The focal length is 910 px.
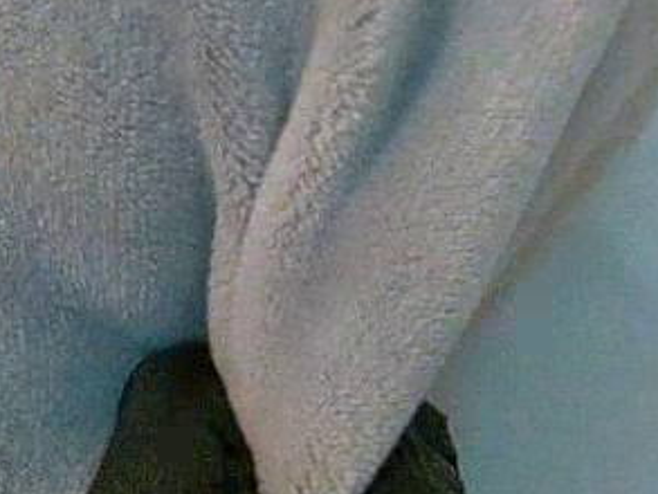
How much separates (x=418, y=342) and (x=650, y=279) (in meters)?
0.128

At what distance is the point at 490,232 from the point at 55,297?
0.040m

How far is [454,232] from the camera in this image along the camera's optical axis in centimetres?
7.1

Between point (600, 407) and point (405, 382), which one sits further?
point (600, 407)

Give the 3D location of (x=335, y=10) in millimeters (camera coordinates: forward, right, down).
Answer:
(72, 0, -18)

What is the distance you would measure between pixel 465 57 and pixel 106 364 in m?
0.043

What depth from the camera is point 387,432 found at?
69 millimetres

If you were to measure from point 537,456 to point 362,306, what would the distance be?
11.9 centimetres

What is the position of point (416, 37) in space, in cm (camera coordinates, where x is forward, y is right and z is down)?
(7.2, 0.6, -1.6)

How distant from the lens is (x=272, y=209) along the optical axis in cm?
7.3

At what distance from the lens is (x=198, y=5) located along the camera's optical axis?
0.075 metres

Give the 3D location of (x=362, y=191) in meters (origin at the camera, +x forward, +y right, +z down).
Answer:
(0.072, 0.002, -0.004)

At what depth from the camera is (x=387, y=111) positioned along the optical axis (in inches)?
2.85

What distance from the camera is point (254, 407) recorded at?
0.237 feet

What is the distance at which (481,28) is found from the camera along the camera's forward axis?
0.241 ft

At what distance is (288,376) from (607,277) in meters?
0.130

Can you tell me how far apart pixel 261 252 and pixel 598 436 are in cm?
12.2

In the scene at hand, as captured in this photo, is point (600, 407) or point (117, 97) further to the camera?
point (600, 407)

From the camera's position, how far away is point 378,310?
0.070 m

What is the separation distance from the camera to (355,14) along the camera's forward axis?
71mm

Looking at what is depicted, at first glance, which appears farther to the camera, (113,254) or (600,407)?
(600,407)
